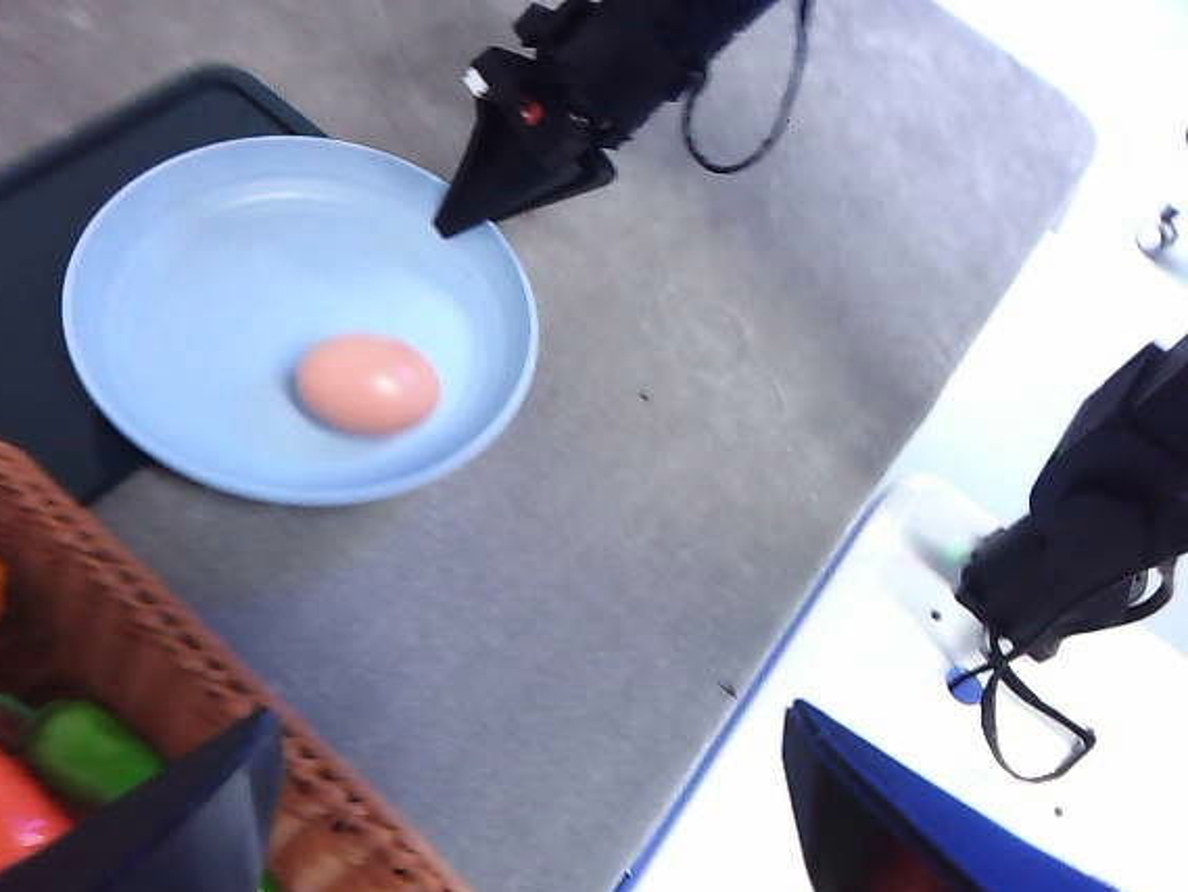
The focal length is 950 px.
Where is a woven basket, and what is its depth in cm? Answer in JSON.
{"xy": [82, 608], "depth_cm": 34.9}
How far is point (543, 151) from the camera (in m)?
0.467
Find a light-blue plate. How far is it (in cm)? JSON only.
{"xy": [207, 272], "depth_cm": 47.6}
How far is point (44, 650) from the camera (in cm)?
36.9
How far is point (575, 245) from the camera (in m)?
0.562
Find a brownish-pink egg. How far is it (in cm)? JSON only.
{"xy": [368, 385], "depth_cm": 43.7}
